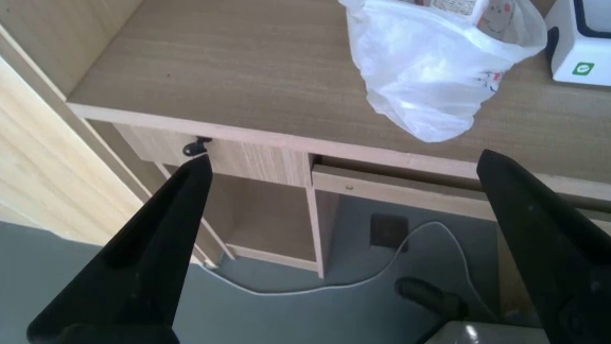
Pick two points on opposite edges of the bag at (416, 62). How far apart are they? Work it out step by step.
Real span ≈ 16.7 cm
Endpoints: (354, 62), (519, 62)
Span in the image = 519 - 354 = 165 px
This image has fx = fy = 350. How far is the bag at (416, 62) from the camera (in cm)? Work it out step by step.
Depth = focal length * real span / span in the image = 350 * 16.7 / 165 = 35.4 cm
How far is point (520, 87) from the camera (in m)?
0.435
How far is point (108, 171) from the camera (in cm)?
57.9
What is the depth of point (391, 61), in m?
0.357
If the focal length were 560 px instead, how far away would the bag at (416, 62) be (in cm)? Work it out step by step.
Depth = focal length * real span / span in the image = 560 * 16.7 / 165 = 56.7 cm
